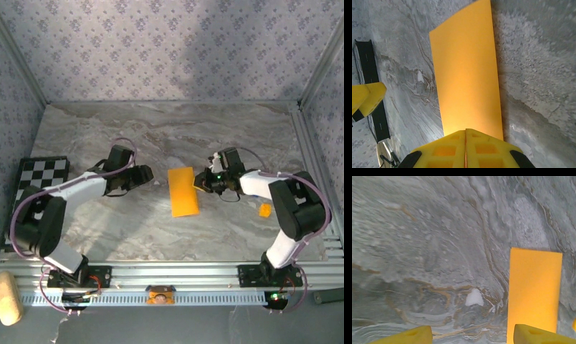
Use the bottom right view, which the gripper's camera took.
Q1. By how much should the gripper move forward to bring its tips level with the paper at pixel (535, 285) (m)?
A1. 0.11 metres

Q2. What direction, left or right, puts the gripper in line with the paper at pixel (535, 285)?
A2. Right

